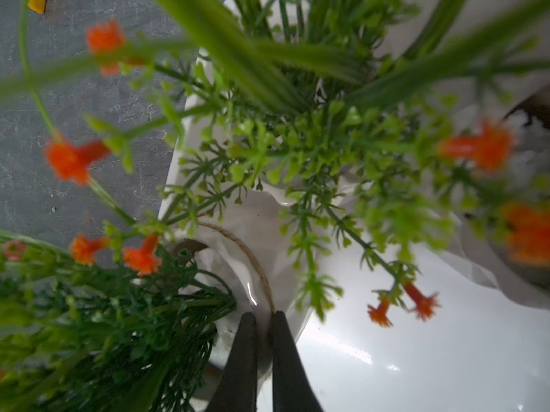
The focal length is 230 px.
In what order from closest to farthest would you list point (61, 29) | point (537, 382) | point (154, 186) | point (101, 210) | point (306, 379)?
point (306, 379), point (537, 382), point (154, 186), point (101, 210), point (61, 29)

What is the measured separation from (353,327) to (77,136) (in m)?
0.35

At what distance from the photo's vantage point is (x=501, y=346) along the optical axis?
0.495 feet

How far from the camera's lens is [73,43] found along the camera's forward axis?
279 mm

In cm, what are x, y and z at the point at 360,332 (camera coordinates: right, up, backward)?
(6.3, -8.7, -17.4)

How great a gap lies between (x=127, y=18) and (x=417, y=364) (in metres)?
0.41

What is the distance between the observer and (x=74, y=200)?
271 millimetres

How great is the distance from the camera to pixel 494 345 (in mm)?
152

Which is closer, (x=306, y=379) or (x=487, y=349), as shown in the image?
(x=306, y=379)

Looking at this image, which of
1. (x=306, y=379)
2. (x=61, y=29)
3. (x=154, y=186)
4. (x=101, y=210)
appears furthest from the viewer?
(x=61, y=29)

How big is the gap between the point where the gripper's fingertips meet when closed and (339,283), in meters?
0.10

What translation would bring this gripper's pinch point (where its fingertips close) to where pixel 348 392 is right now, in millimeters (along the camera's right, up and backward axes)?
(57, -81, -81)

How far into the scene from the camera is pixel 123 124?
25.0cm

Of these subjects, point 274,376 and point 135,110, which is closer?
point 274,376

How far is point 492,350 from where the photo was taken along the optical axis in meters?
0.15

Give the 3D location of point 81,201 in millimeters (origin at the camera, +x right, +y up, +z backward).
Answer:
(-231, 5, -267)

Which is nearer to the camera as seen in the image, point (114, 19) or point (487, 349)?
point (487, 349)

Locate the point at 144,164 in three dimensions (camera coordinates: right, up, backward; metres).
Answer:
(-0.140, 0.042, -0.241)

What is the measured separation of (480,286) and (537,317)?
0.03 m

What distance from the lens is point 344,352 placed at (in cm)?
17.8

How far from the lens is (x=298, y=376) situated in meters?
0.06

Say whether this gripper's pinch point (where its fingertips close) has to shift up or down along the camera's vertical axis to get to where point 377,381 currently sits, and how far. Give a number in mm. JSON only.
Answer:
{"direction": "down", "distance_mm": 69}

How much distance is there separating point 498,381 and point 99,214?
0.37 meters

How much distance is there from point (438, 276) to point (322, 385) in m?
0.11

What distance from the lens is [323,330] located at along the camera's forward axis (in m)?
0.18

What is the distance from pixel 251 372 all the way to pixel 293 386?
0.043ft

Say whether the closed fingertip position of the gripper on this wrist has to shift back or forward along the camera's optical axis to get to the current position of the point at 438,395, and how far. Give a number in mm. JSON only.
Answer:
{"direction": "forward", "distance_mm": 65}
